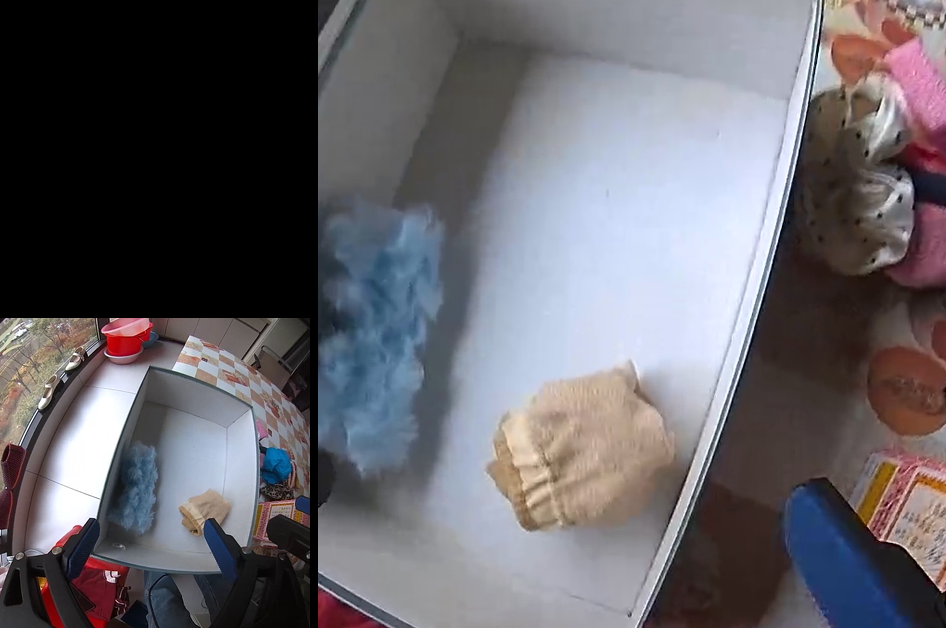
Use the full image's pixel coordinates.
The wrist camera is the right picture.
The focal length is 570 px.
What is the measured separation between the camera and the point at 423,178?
299mm

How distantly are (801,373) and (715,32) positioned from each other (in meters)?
0.165

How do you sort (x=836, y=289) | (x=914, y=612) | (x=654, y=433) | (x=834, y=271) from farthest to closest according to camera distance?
(x=836, y=289) → (x=834, y=271) → (x=654, y=433) → (x=914, y=612)

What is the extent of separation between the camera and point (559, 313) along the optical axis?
28.0cm

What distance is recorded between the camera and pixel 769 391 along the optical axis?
10.54 inches

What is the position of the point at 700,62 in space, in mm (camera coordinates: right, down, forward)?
(38, -128, 272)

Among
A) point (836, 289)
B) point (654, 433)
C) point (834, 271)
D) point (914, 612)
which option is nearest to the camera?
point (914, 612)

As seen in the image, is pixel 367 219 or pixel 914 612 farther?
pixel 367 219

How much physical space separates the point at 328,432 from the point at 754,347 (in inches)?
8.15

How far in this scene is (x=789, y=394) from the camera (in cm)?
26.7

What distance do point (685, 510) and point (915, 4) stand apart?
315 millimetres

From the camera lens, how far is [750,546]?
0.257m

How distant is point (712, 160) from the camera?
11.10 inches

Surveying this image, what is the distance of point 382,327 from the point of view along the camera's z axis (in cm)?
25.4

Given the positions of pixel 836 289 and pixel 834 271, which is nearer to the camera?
pixel 834 271

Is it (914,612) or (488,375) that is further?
(488,375)

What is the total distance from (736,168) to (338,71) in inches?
7.76

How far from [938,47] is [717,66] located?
144mm

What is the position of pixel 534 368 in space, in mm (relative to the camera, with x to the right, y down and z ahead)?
(-48, 27, 277)

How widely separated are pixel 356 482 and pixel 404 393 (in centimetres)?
6.4

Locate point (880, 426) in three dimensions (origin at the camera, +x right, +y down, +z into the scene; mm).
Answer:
(123, 54, 259)

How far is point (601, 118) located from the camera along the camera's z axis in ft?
0.954

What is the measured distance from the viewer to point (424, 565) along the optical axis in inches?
9.09
